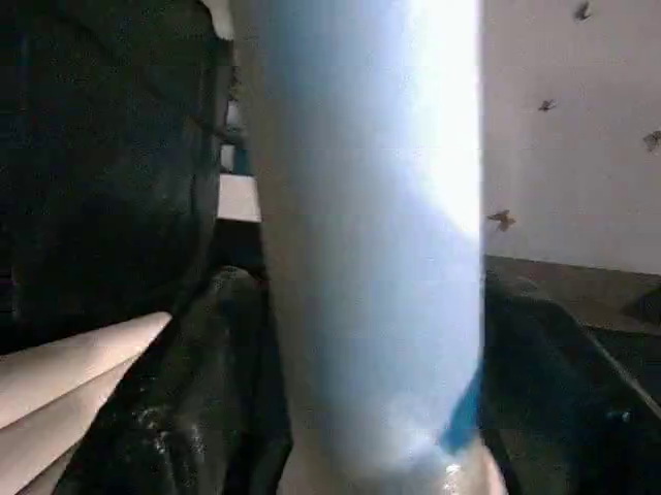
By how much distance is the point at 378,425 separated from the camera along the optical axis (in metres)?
0.076

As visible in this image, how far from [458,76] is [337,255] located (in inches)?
1.45

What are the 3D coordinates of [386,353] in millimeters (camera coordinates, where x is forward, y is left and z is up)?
(73, -10, -18)

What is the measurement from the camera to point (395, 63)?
64 millimetres

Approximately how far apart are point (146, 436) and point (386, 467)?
0.151 feet

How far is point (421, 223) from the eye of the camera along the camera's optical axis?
70 mm

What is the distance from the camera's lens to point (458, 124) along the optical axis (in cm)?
7.0

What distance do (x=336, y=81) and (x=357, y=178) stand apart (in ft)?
0.051

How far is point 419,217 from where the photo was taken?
2.74 inches

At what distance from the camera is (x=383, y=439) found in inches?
3.01

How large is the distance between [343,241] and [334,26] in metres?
0.034

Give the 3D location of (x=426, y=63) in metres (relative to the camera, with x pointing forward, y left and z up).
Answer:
(0.066, -0.015, 0.031)

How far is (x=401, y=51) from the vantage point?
2.52 inches

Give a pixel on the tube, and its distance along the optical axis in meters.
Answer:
(362, 258), 0.070 meters

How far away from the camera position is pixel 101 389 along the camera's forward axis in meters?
0.266
